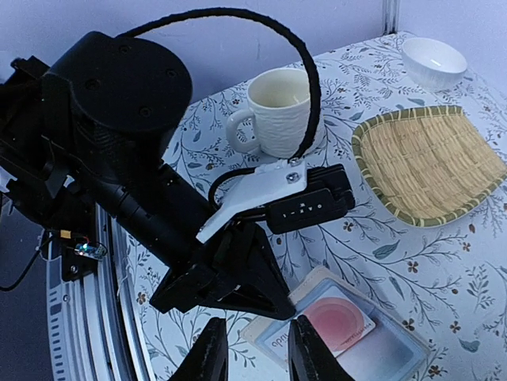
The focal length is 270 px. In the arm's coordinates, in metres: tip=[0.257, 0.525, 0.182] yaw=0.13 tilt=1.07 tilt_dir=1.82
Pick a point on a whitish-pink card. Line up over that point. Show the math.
Whitish-pink card: pixel (337, 321)
Going straight down, the gripper lands at: (296, 344)
Offset right in the image: about 0.038 m
Offset up in the image: about 0.013 m
Image right, in the arm's axes = (cos(yaw), sin(yaw)) = (cos(0.13), sin(0.13)) = (0.992, 0.130)
Image up, in the arm's axes = (-sin(yaw), cos(yaw)) = (-0.130, 0.992)
Move = offset right * image right + offset up * image up = 0.038 * (0.992, 0.130) + 0.013 * (-0.130, 0.992) = (0.036, 0.018) m
Target = tip + move = (0.257, 0.525) + (0.036, 0.018) = (0.293, 0.543) m
Distance to move = sqrt(0.036^2 + 0.018^2) = 0.040 m
Lined up already (within 0.02 m)? 0.040 >= 0.02, so no
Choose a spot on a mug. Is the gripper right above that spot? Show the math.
Mug: pixel (279, 111)
Going straight down, the gripper lands at: (296, 344)
Offset right in the image: about 0.010 m (as if seen from straight overhead; perspective puts the point's pixel left of the landing spot)
Offset up in the image: about 0.231 m
Image right, in the arm's axes = (cos(yaw), sin(yaw)) = (cos(0.13), sin(0.13)) = (0.992, 0.130)
Image up, in the arm's axes = (-sin(yaw), cos(yaw)) = (-0.130, 0.992)
Move = offset right * image right + offset up * image up = 0.010 * (0.992, 0.130) + 0.231 * (-0.130, 0.992) = (-0.020, 0.230) m
Target = tip + move = (0.257, 0.525) + (-0.020, 0.230) = (0.237, 0.755) m
Distance to move = sqrt((-0.020)^2 + 0.230^2) = 0.231 m
Lined up (within 0.02 m)? 0.231 >= 0.02, so no
